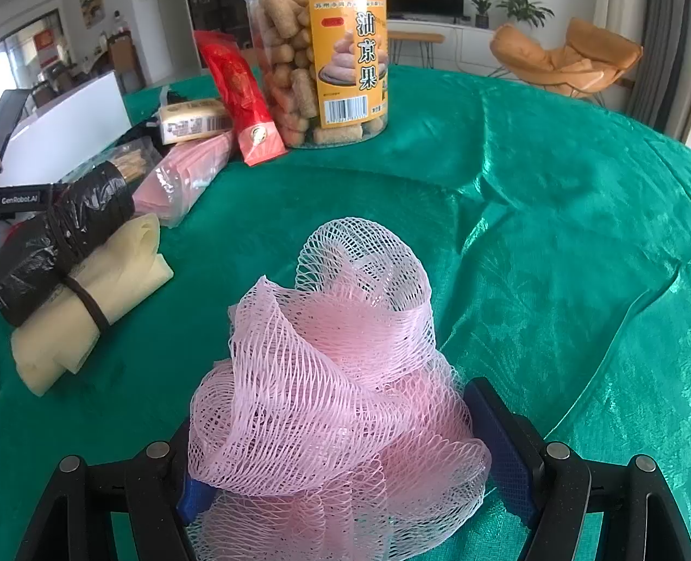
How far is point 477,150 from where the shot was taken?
0.240 meters

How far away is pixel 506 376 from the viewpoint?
120 mm

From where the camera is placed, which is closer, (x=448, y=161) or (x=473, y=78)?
(x=448, y=161)

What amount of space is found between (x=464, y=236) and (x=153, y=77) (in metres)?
4.592

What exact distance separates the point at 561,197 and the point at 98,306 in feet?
0.958

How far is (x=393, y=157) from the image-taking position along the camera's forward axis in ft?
0.768

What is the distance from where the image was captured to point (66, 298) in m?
0.131

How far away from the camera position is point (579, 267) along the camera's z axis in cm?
15.4

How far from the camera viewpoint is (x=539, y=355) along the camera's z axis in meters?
0.124

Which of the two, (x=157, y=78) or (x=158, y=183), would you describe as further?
(x=157, y=78)

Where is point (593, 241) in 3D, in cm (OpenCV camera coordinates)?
(15.3, -2.6, 16.6)

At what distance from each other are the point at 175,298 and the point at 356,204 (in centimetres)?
11.6

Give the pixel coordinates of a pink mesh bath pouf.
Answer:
(331, 406)

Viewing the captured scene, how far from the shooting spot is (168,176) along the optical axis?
0.599 feet

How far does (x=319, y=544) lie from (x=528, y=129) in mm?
354

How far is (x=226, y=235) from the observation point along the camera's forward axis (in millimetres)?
189

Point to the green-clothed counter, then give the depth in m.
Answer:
(575, 238), 0.169 m

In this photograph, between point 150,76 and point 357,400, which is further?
point 150,76

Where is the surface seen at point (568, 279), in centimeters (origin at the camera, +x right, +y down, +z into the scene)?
(11.7, -0.2, 14.9)
